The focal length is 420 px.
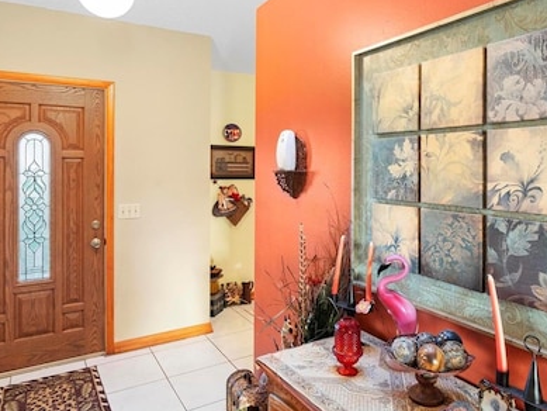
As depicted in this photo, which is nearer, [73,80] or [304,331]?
[304,331]

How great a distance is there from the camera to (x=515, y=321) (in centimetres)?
117

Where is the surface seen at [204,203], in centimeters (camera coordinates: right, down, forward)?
(-57, -2, 362)

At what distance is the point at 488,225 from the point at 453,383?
19.9 inches

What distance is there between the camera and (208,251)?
371 cm

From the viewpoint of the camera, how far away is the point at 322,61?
6.50ft

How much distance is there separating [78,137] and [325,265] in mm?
2176

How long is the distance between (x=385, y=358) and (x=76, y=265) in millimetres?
2616

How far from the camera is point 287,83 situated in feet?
7.42

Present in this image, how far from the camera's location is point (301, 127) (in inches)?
85.0

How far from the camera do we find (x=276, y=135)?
7.78ft

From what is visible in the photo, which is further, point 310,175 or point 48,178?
point 48,178

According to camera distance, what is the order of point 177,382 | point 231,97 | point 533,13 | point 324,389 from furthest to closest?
point 231,97 → point 177,382 → point 324,389 → point 533,13

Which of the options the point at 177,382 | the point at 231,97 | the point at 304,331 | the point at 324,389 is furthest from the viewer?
the point at 231,97

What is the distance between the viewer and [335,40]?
6.22 ft

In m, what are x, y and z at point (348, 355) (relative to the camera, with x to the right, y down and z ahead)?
(0.24, 0.48, 1.38)

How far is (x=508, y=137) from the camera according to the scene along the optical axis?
116cm

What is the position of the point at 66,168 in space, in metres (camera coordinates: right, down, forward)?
(-1.47, -0.27, 3.15)

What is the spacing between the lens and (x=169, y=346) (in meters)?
3.49

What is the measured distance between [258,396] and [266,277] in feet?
2.20

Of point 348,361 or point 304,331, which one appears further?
point 304,331

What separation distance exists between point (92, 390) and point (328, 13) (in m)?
2.67

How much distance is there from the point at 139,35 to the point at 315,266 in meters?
2.34
